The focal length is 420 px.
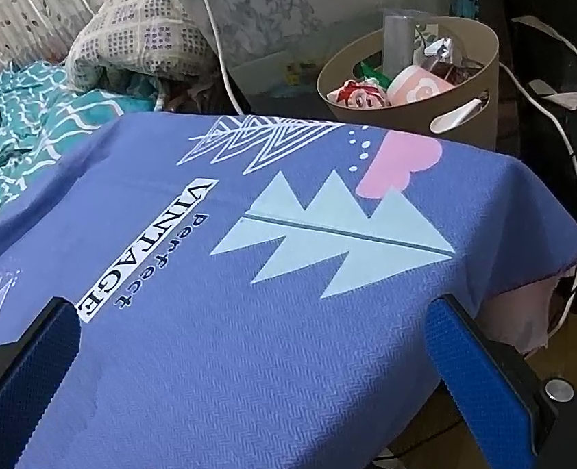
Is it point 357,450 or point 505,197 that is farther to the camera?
point 505,197

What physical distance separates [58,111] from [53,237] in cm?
56.1

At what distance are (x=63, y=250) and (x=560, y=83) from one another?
78.5 centimetres

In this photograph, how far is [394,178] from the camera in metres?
0.27

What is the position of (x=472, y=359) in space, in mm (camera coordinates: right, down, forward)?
(43, 30, 90)

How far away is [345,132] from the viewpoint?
330 mm

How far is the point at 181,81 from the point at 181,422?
2.486ft

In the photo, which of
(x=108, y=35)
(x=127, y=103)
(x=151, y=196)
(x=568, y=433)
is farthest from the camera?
(x=127, y=103)

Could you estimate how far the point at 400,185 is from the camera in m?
0.27

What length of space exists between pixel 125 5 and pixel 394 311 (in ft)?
2.63

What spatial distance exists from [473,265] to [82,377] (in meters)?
0.26

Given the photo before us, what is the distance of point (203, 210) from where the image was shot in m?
0.35

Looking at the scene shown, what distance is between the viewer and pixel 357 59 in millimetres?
517

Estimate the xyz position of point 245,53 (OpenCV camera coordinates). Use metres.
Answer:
(-0.069, -0.303, 0.662)

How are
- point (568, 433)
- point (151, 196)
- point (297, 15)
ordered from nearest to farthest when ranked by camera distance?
1. point (568, 433)
2. point (151, 196)
3. point (297, 15)

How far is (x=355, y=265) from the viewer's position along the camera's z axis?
0.24m

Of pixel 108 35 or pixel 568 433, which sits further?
pixel 108 35

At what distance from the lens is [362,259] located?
0.24 meters

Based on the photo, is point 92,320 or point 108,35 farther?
point 108,35

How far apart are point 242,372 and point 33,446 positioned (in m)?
0.17

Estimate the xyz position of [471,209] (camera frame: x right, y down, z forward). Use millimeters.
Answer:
(106, -12, 228)

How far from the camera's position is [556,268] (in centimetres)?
27.3

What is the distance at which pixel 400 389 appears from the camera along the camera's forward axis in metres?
0.20
